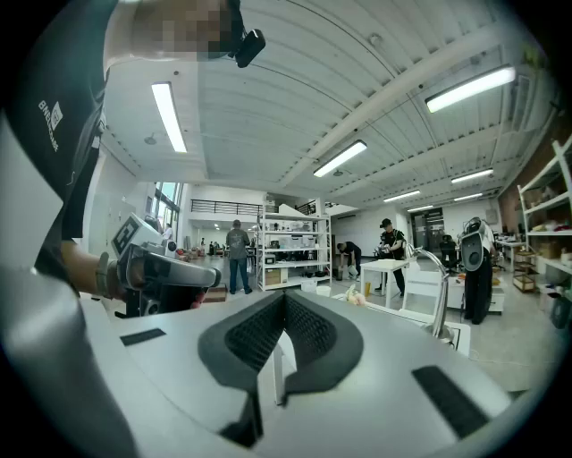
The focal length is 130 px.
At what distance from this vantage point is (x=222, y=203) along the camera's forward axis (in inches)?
309.42

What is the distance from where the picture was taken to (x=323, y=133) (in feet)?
6.290

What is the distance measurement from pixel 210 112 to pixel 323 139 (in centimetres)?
176.1

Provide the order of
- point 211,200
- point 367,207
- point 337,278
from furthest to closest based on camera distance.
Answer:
1. point 211,200
2. point 367,207
3. point 337,278

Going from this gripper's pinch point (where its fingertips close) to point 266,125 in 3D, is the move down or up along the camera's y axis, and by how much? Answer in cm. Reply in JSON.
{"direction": "up", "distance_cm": 156.6}

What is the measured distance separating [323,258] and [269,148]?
3.247 metres

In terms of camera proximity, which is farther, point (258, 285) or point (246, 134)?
point (258, 285)

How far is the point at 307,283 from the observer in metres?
3.044

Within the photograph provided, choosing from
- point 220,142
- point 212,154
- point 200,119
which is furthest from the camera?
point 212,154

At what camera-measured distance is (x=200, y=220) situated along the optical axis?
746.7cm

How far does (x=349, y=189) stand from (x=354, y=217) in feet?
7.714

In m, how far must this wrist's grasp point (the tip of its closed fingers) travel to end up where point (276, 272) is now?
3.082

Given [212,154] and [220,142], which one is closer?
[220,142]

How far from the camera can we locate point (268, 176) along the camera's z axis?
3414mm

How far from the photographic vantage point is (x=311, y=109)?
1.461 metres

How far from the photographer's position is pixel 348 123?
59.78 inches

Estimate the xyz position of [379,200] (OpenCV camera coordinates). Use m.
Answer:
(3.809, -1.041, 4.912)

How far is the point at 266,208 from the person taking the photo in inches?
127.52

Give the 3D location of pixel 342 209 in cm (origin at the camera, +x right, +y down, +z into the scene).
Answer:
(248.1, -72.6, 577.4)

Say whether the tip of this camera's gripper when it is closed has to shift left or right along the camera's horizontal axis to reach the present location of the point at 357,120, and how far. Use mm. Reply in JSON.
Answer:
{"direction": "right", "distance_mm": 944}

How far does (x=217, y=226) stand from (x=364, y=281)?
8.444 meters

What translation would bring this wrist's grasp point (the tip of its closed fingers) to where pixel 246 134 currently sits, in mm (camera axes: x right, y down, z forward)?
(-667, -1546, 1802)

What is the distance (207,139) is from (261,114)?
1.043 metres

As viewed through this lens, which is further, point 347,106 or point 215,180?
point 215,180

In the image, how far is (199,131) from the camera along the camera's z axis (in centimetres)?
146.6

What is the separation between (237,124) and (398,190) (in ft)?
17.568

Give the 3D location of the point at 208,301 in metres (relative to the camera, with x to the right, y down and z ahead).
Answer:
(-1.513, 1.460, 2.174)
